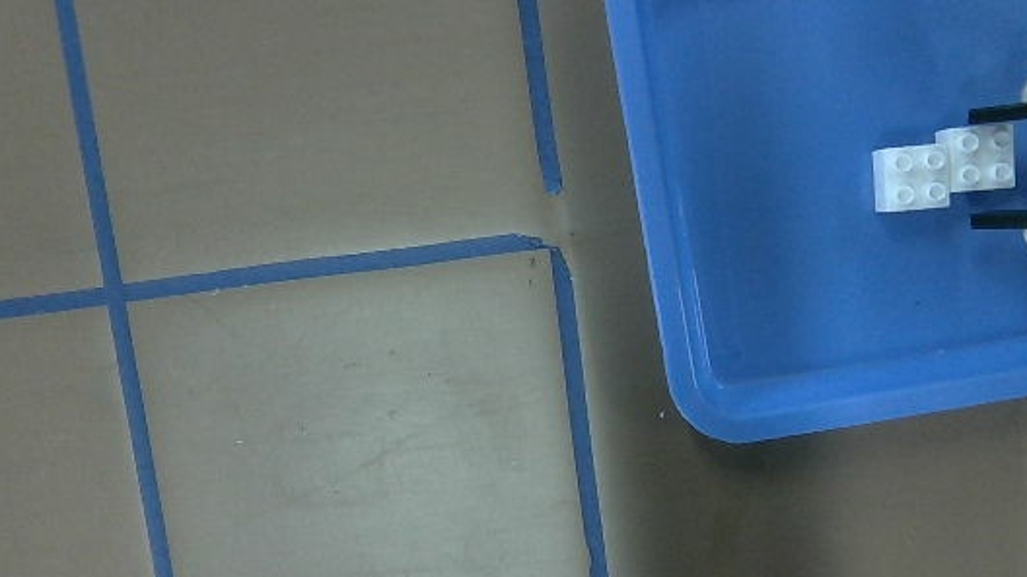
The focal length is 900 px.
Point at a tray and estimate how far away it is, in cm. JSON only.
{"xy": [804, 28], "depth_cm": 46.4}
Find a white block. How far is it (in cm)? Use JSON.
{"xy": [913, 173], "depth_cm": 45.3}
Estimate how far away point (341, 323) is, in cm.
48.5
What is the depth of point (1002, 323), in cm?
48.0
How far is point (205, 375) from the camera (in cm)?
48.9
